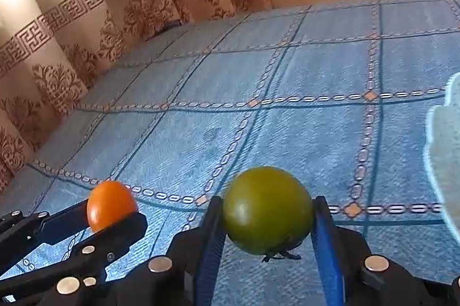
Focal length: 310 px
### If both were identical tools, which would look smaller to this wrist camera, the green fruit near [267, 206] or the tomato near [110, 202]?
the tomato

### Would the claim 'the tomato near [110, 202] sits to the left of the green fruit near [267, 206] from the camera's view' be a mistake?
no

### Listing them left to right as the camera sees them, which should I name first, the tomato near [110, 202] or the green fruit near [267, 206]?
the tomato

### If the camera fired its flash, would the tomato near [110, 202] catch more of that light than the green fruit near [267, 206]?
no

